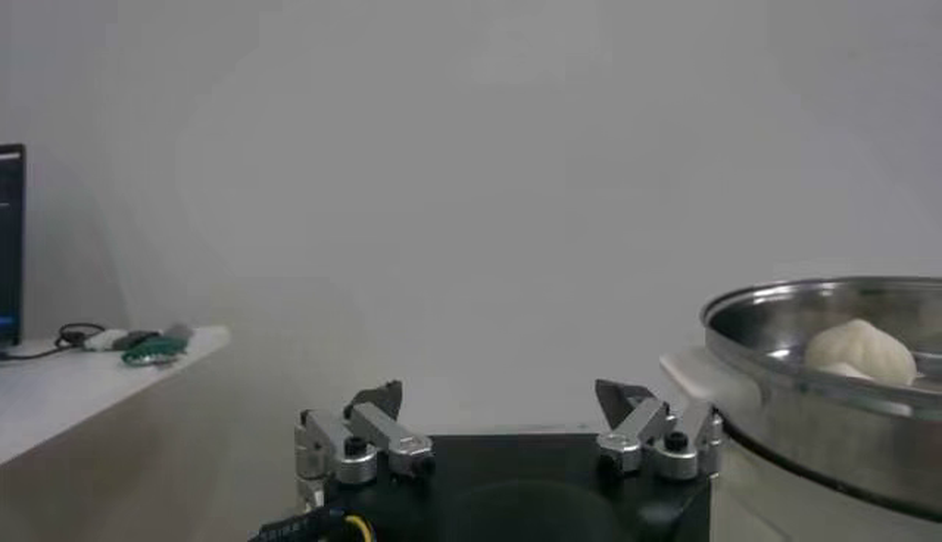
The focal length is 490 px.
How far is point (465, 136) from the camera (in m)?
0.64
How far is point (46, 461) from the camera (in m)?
0.80
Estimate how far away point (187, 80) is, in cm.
66.8
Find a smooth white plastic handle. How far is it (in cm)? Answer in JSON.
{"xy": [711, 383], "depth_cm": 34.5}
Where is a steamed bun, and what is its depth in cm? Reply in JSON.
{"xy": [855, 345], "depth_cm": 40.7}
